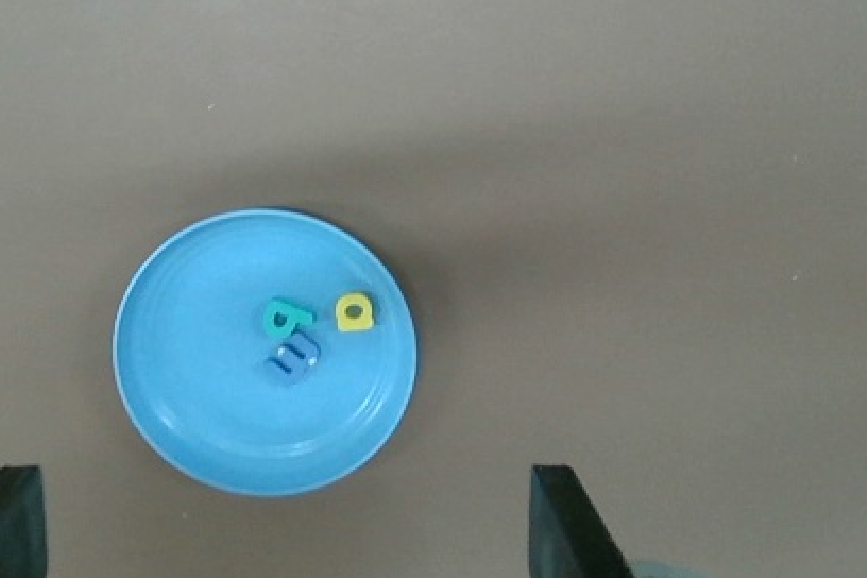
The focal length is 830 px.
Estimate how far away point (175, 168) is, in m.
0.540
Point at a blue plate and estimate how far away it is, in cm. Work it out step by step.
Location: (243, 430)
Edges: (113, 352), (415, 352)
Size in pixels = 415 − 113 = 302 px
Actual size ≈ 19.7 cm
Distance from the camera = focal length × actual size ÷ size in pixels = 830 × 19.7 ÷ 302 = 54.1 cm
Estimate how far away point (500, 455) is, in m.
0.578
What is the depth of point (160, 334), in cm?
55.0
